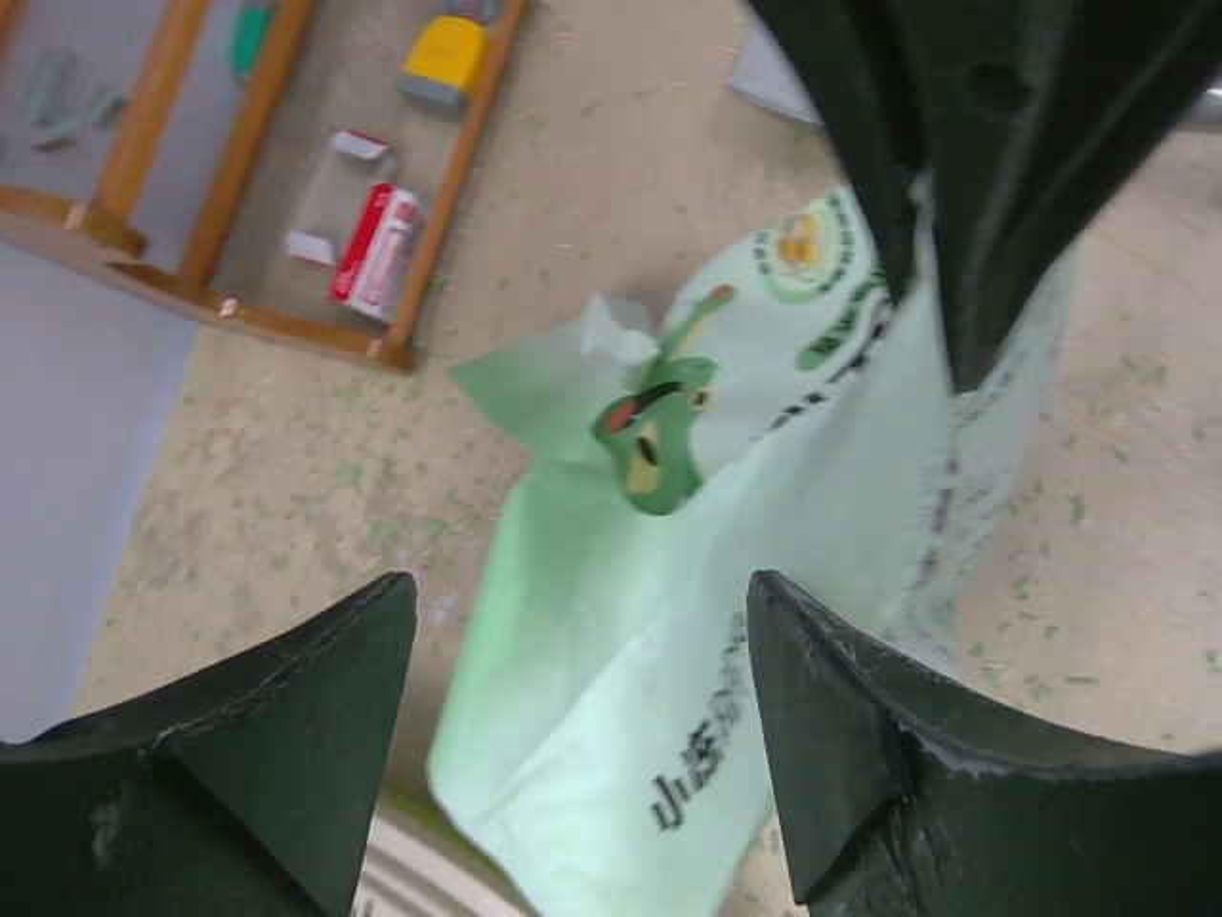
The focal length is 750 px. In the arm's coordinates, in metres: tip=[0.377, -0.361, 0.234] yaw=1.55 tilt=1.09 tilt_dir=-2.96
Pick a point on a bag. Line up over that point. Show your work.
Bag: at (600, 644)
Going straight down, the gripper lands at: (664, 599)
Gap right in the picture ≈ -0.019 m
Gap up in the picture ≈ -0.012 m
Picture right, in the arm's axes = (cos(yaw), sin(yaw)) = (cos(1.55), sin(1.55)) = (0.021, 1.000)
Picture up, in the arm's axes = (-sin(yaw), cos(yaw)) = (-1.000, 0.021)
Move = gap right · picture right + gap up · picture up = -0.019 · (0.021, 1.000) + (-0.012) · (-1.000, 0.021) = (0.012, -0.019) m
Target = tip + move = (0.377, -0.361) + (0.012, -0.019) = (0.389, -0.380) m
Length of the move = √(0.012² + (-0.019)²) = 0.022 m
Lined up to begin with (within 0.02 m)? 0.022 ≥ 0.02, so no
